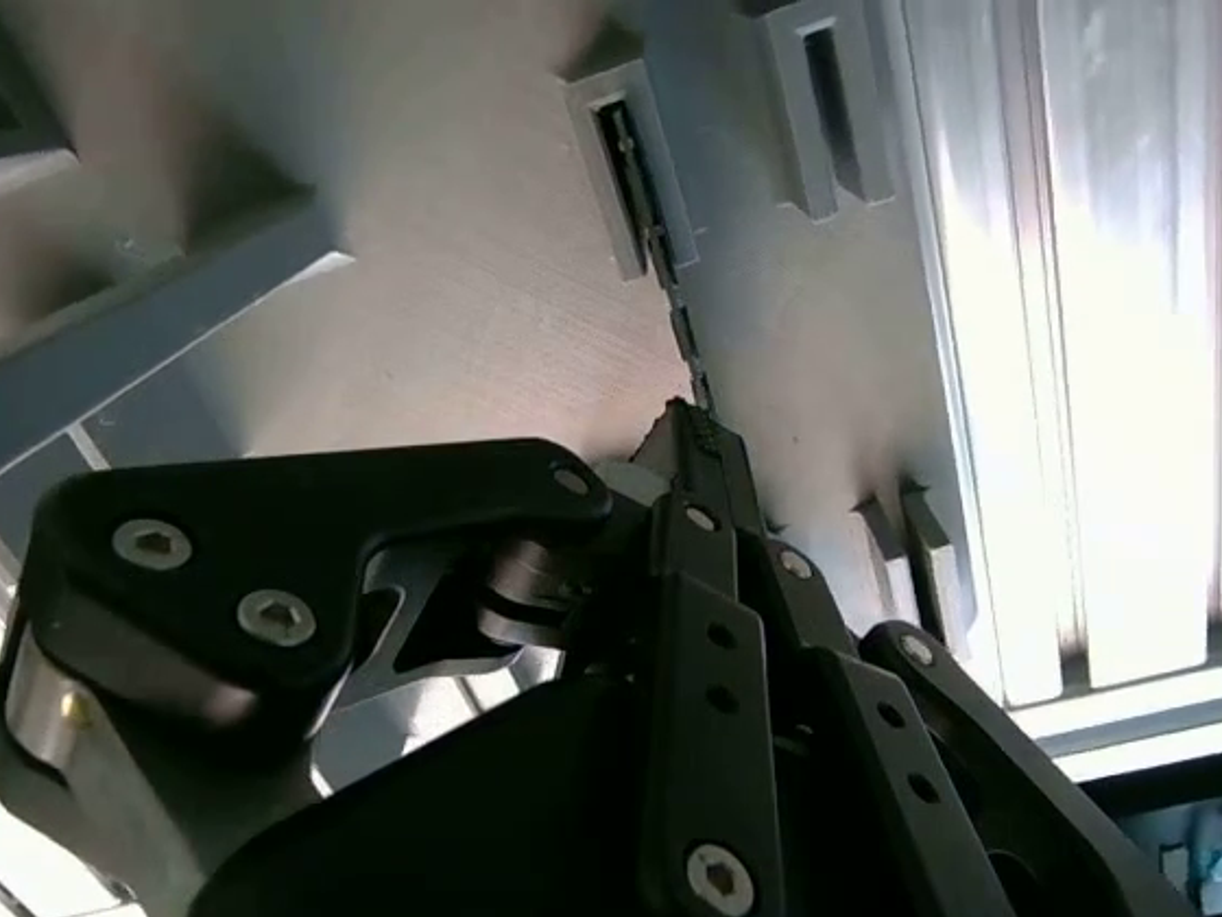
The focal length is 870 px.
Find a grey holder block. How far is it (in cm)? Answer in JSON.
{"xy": [817, 44], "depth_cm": 14.5}
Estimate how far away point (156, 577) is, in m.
0.074
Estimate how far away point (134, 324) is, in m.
0.114
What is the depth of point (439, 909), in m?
0.062
